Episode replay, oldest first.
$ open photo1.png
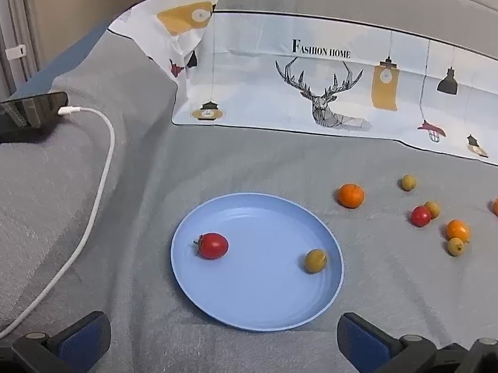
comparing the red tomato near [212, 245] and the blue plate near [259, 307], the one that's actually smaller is the red tomato.
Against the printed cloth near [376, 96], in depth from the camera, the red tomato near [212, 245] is closer.
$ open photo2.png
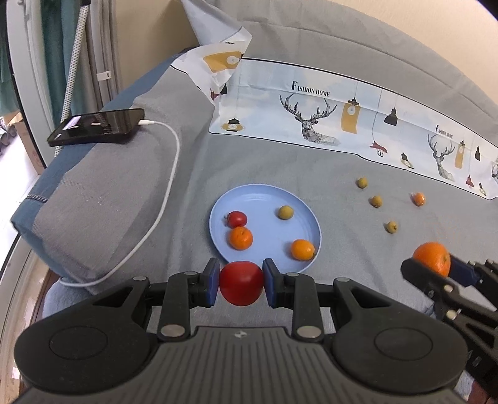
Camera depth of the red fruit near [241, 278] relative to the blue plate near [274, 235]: closer.
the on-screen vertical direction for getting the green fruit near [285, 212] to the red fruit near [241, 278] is down
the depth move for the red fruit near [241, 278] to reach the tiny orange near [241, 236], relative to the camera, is farther
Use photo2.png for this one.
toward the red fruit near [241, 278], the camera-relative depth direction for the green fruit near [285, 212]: closer
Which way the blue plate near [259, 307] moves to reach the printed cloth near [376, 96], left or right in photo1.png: right.
